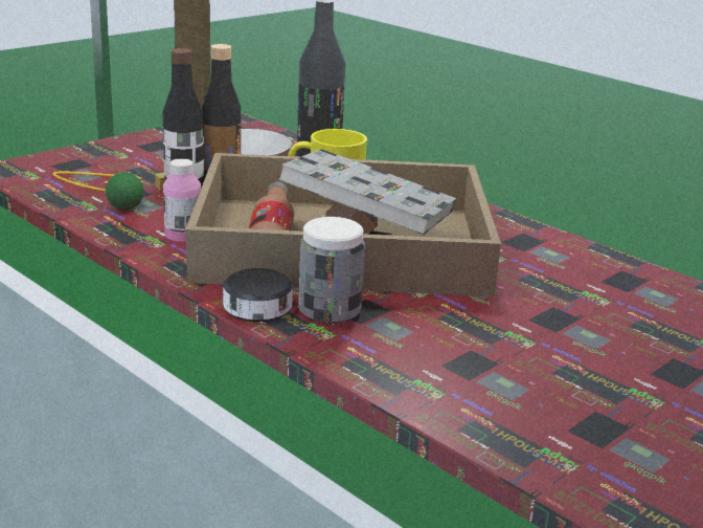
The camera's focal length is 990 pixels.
What's the additional depth of the bottle at pixel column 183, row 117 compared with pixel column 273, row 524? Answer in m. Return JSON.
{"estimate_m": 0.83}
The book at pixel column 368, row 190 — depth? Answer in m. Return JSON.
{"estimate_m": 1.33}
What's the distance to pixel column 319, row 59 from the camera position? Answer in m. Return JSON.
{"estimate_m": 1.59}
Estimate the distance between the camera and the can at pixel column 257, row 294. Answer in m. Return JSON.
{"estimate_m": 1.19}
